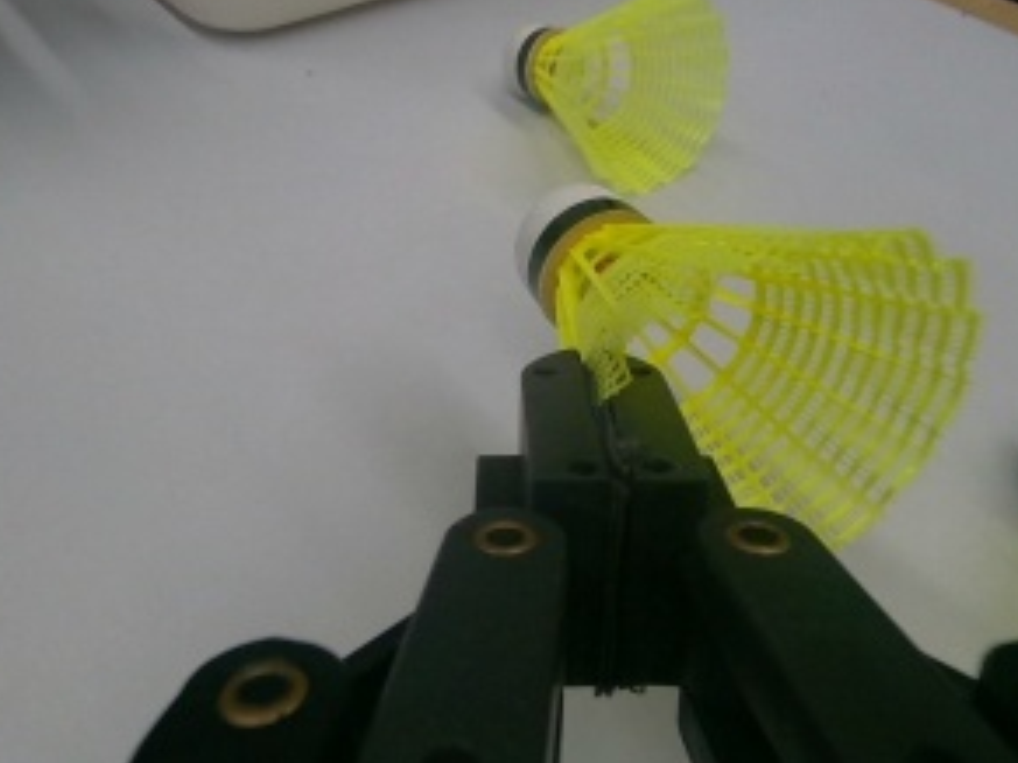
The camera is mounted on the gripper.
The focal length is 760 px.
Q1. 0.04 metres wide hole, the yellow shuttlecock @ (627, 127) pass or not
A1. No

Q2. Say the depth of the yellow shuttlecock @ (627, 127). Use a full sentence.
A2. The distance from the camera to the yellow shuttlecock @ (627, 127) is 26.9 centimetres.

